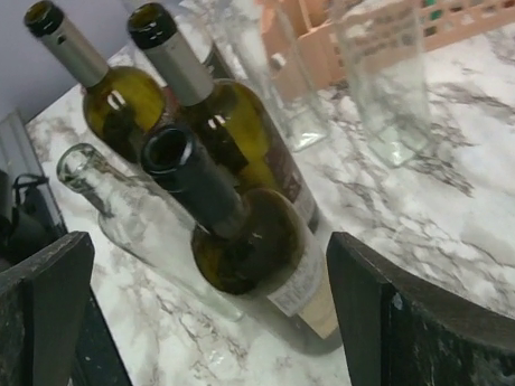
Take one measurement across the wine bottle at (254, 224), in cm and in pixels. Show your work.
Real size ≈ 6.8 cm
Endpoints: (212, 284), (278, 192)
Apparent size = √((278 − 212)² + (284 − 192)²) = 113 px
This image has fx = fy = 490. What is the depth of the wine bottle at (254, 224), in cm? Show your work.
Depth = focal length × real size / apparent size = 490 × 6.8 / 113 = 29.5 cm
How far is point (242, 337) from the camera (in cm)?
47.3
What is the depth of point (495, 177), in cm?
45.3
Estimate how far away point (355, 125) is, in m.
0.543
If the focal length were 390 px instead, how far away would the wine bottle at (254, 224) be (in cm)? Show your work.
Depth = focal length × real size / apparent size = 390 × 6.8 / 113 = 23.5 cm
